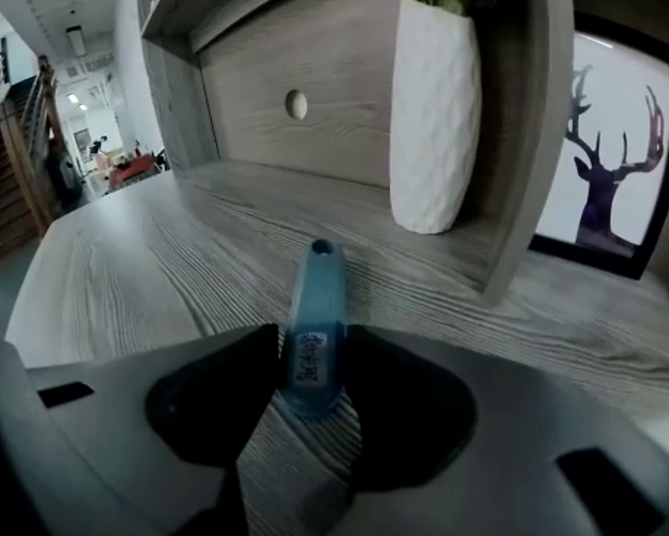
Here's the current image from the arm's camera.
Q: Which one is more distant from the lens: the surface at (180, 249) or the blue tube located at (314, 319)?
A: The surface at (180, 249).
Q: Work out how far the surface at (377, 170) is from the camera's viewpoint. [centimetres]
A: 27.0 cm.
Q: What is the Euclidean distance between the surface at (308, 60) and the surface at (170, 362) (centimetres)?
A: 35.3 cm.
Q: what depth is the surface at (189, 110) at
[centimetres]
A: 36.0 cm.
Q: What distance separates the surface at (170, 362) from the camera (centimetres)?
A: 6.0 cm.
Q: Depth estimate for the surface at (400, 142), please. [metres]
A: 0.157 m.
